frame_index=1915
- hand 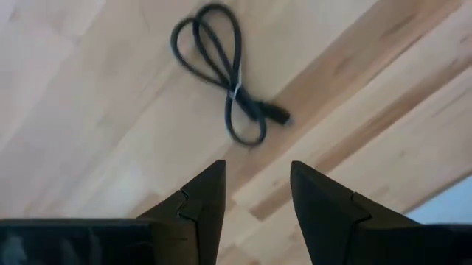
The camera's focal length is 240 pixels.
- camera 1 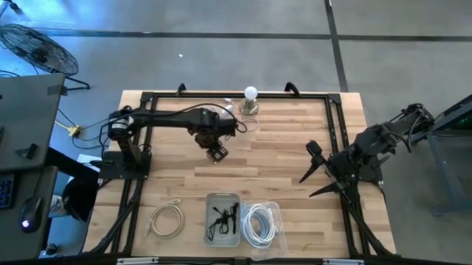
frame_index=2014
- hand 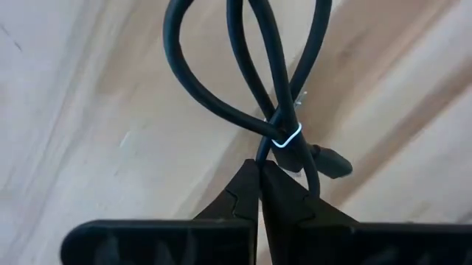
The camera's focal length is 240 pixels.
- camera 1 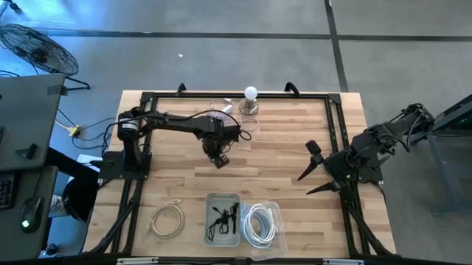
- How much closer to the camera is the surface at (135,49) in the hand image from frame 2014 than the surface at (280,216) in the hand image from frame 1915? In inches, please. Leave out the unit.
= 5.3
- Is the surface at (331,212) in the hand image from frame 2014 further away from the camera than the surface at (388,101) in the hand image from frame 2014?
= No
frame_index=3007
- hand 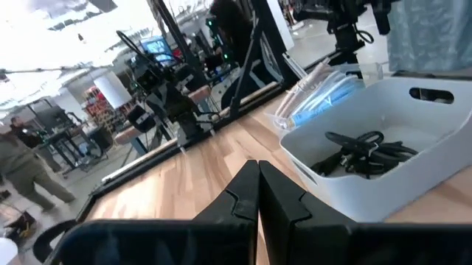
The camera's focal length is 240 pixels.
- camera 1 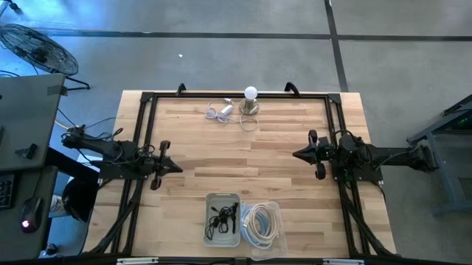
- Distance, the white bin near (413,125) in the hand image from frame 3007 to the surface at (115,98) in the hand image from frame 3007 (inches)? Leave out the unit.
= 80.0
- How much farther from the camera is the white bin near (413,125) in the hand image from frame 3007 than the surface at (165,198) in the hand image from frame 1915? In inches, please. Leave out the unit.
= 4.4
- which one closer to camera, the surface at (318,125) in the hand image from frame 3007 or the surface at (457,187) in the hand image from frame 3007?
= surface at (457,187) in the hand image from frame 3007
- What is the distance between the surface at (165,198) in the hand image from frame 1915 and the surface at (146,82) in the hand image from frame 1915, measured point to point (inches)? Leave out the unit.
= 4.4
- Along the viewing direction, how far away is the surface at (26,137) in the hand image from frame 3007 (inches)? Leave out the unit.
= 178.4
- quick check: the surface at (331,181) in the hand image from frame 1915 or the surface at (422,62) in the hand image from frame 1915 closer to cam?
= surface at (331,181) in the hand image from frame 1915
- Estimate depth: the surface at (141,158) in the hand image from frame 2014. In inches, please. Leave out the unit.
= 5.0
